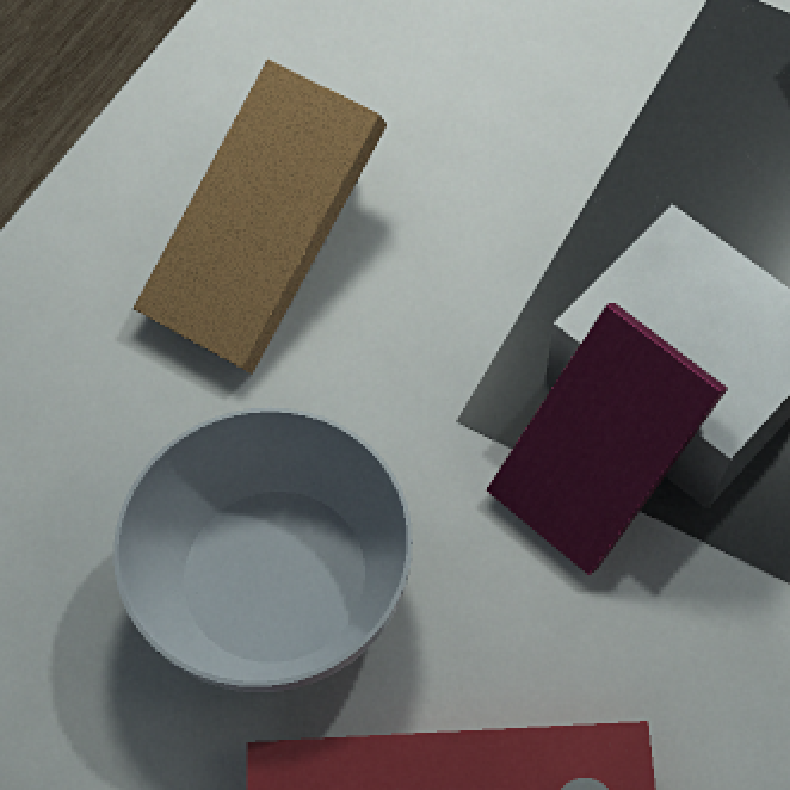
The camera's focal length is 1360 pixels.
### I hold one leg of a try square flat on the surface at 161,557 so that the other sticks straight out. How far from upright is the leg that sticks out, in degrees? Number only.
51

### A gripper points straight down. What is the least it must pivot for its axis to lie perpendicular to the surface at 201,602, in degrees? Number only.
1

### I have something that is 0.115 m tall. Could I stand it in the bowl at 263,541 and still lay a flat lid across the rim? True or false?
False

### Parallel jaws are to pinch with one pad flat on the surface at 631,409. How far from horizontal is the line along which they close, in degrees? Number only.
46

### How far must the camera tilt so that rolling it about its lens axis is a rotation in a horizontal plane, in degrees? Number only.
27

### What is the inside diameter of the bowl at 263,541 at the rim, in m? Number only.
0.152

